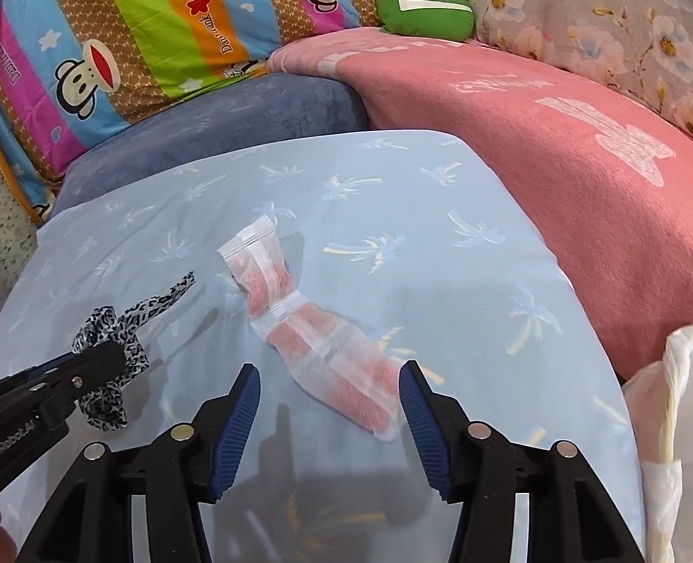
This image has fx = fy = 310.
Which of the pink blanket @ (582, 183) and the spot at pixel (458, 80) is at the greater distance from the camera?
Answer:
the spot at pixel (458, 80)
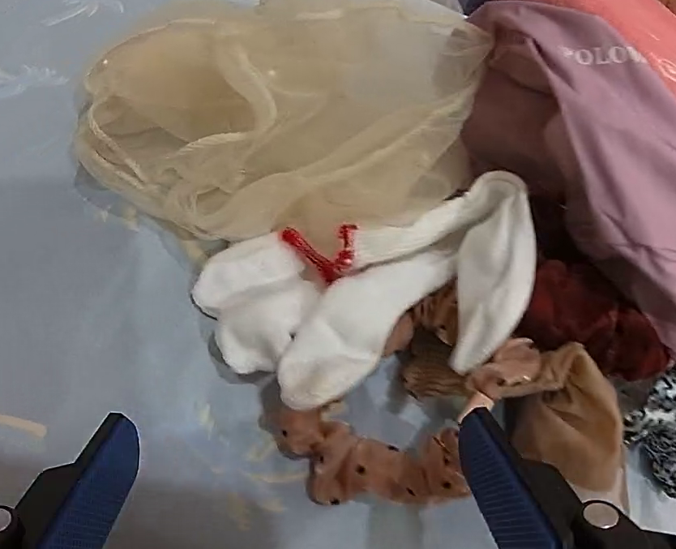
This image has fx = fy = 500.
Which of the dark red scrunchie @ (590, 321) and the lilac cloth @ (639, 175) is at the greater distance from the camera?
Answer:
the dark red scrunchie
